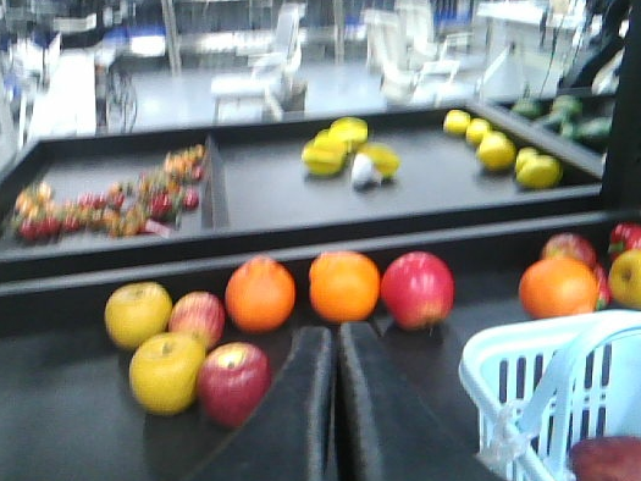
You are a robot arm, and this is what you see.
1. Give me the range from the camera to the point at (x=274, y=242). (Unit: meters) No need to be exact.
About 0.93 m from the camera.
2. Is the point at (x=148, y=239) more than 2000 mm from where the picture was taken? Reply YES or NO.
NO
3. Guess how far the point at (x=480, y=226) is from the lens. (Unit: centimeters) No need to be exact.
It's about 98 cm away.
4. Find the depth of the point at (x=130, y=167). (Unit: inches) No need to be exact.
56 in or so.
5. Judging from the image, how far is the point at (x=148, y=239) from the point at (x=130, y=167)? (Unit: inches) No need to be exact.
I'd say 23 in.
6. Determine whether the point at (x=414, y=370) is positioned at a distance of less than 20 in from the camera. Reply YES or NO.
NO
